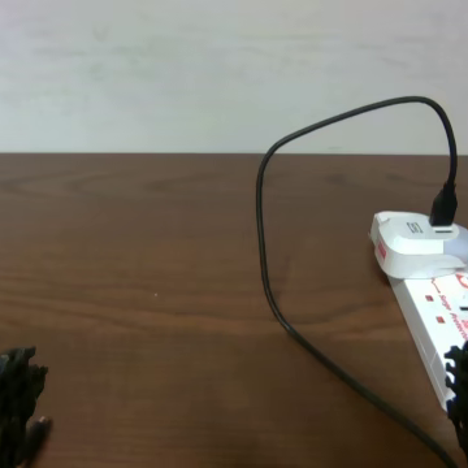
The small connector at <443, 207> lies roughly 293 mm from the fingertips.
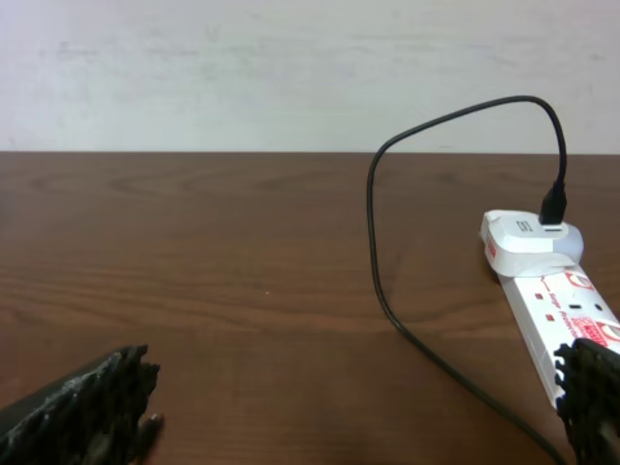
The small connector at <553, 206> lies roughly 294 mm from the fingertips.
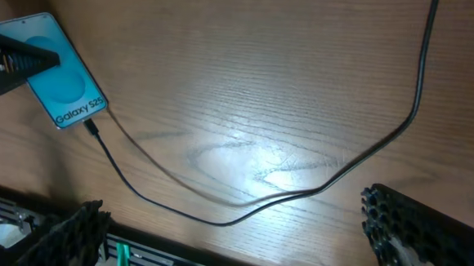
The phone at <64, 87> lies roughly 328 mm from the fingertips.
